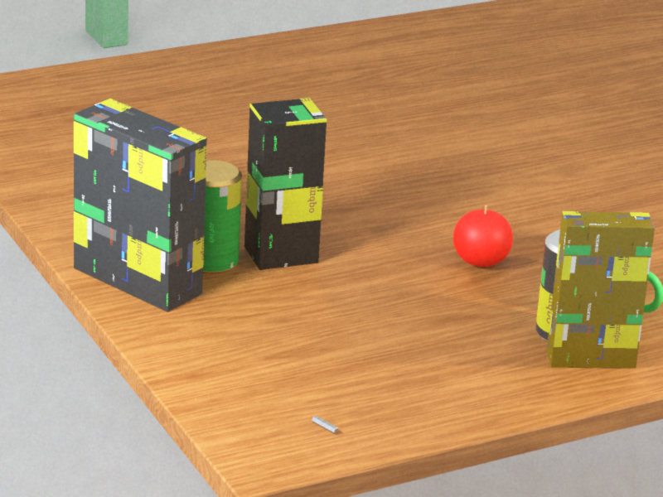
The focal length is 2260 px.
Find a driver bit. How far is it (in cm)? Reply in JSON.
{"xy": [325, 425], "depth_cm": 240.2}
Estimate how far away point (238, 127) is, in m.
3.06
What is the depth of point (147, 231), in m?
2.58
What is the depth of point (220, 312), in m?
2.62
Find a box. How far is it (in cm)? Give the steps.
Position in the image: (599, 289)
Edge pixels: (591, 367), (609, 212)
Apparent span = √((609 − 591)² + (367 − 212)²) = 156 px
True span ≈ 18.4 cm
Distance = focal length × true span / apparent span = 2260 × 18.4 / 156 = 266.6 cm
